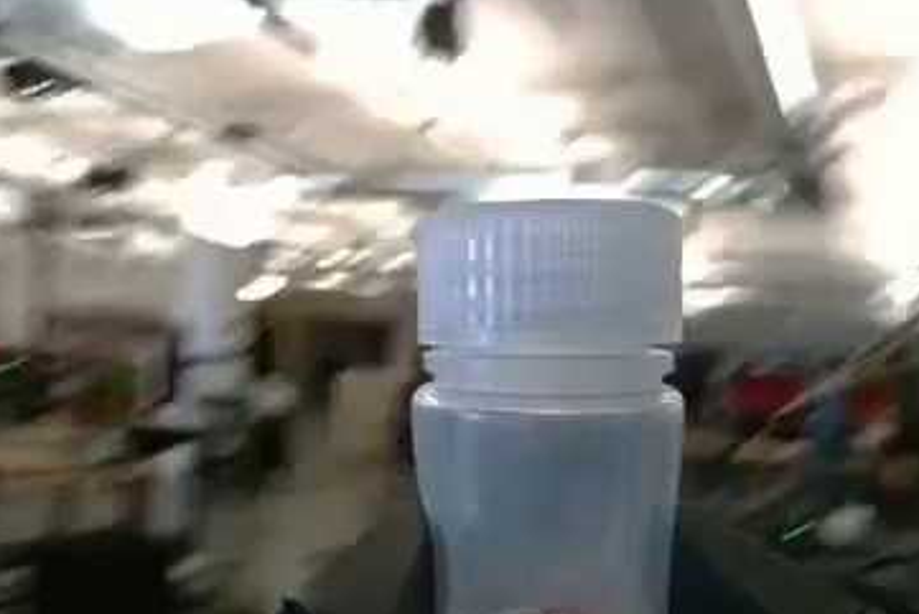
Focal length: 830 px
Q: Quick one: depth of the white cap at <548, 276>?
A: Approximately 9.2 cm
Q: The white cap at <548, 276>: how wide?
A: Approximately 1.6 cm
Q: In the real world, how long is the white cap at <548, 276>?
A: Approximately 3.0 cm
